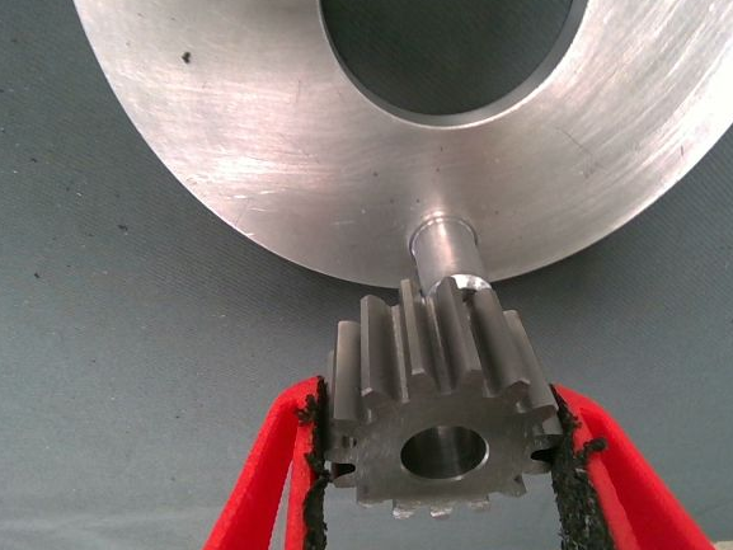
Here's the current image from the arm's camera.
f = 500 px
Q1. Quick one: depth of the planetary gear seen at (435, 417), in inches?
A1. 3.1 in

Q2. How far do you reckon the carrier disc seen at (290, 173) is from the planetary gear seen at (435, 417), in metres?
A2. 0.060 m

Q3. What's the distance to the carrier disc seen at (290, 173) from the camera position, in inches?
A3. 4.3 in

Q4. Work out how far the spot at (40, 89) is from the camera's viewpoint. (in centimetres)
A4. 10.3 cm

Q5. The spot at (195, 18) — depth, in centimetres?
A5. 9.0 cm

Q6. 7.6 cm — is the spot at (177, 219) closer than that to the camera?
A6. no

